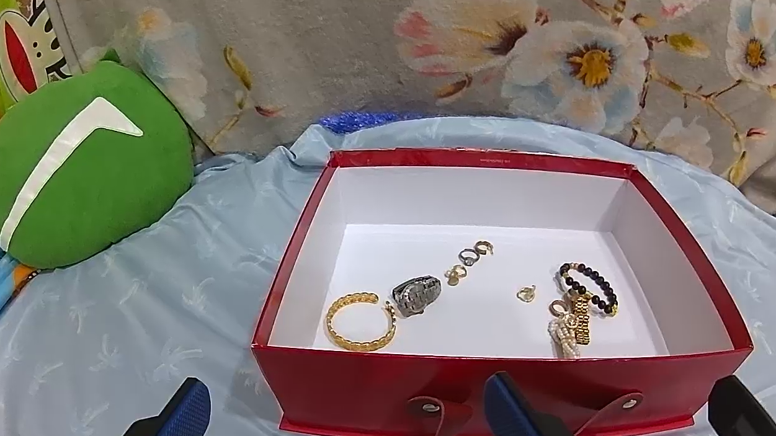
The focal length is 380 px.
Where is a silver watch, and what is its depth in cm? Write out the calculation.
Location: (417, 294)
Opposite edges: (396, 306), (440, 283)
Span in pixels = sqrt((440 - 396)^2 + (306 - 283)^2) = 50 px
Physical span: about 4.3 cm
Distance = focal length * physical span / span in pixels = 380 * 4.3 / 50 = 32.7 cm
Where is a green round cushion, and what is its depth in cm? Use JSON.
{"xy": [79, 178], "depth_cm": 41.6}
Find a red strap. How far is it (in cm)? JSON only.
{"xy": [452, 427], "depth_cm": 18.2}
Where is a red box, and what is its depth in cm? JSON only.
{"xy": [458, 378], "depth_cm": 17.9}
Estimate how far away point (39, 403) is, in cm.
26.8
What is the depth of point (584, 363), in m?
0.16
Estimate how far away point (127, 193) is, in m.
0.46
